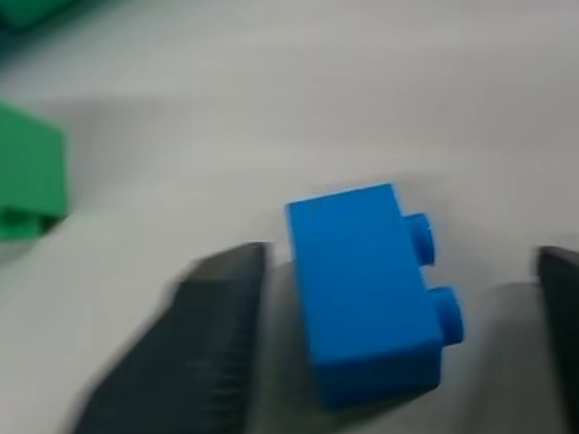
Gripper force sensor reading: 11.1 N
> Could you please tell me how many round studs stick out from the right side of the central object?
There are two round studs.
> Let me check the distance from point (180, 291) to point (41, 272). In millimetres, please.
57 millimeters
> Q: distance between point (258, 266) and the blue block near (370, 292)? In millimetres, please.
19 millimeters
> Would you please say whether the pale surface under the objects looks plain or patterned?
Plain, with no clear pattern
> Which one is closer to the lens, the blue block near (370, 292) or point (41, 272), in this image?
the blue block near (370, 292)
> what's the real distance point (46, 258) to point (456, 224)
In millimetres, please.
85 millimeters
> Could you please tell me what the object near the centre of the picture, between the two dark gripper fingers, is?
A blue toy building block
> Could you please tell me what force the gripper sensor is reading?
The gripper force sensor is reading 11.1 N.
